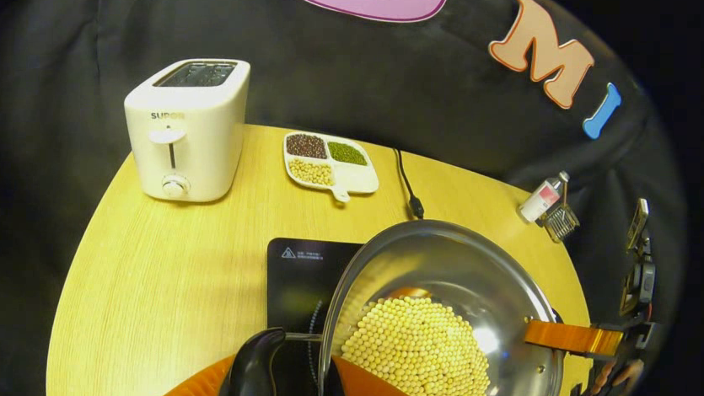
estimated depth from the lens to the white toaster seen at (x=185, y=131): 22.4 centimeters.
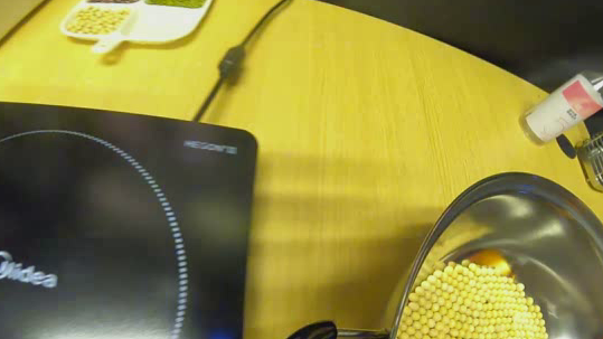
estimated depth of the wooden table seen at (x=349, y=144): 30.7 centimeters.
